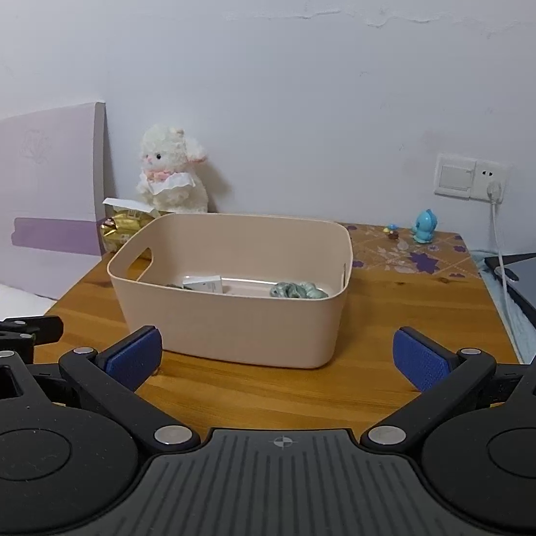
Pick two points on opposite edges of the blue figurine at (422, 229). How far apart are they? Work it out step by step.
Physical span ≈ 7.3 cm
Opposite edges: (419, 242), (429, 208)
Span in pixels = √((429 − 419)² + (242 − 208)²) = 35 px
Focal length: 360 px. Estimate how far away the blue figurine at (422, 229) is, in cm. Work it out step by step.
Depth = focal length × physical span / span in pixels = 360 × 7.3 / 35 = 75.1 cm
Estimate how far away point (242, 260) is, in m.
0.569
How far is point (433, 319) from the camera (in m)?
0.502
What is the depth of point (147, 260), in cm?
65.2
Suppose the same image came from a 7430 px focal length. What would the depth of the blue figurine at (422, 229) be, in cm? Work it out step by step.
Depth = focal length × physical span / span in pixels = 7430 × 7.3 / 35 = 1549.7 cm
